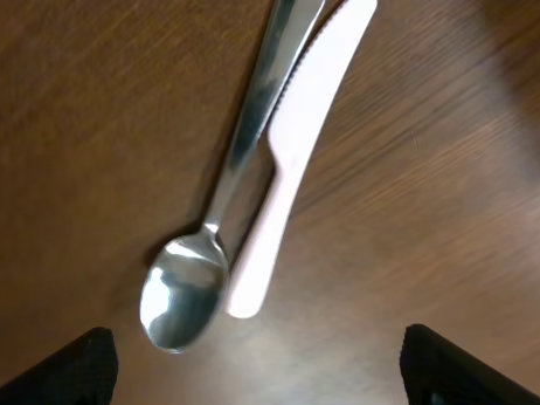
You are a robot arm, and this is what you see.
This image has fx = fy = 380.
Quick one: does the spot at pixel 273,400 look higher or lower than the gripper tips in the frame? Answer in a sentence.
In the frame, the spot at pixel 273,400 appears lower than the gripper tips.
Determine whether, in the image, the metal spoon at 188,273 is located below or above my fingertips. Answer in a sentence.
The metal spoon at 188,273 appears above the fingertips in the image.
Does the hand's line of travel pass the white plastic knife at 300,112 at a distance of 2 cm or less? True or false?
false
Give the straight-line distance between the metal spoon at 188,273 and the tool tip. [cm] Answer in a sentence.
The distance from the fingertips to the metal spoon at 188,273 is 11.3 cm.
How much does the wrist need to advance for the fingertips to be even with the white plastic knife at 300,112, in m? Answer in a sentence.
The approach-axis offset between the TCP and the white plastic knife at 300,112 is 0.103 m.
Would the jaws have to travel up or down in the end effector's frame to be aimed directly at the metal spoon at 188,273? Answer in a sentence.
For pointing at the metal spoon at 188,273, the required vertical shift in the gripper's own frame is down.
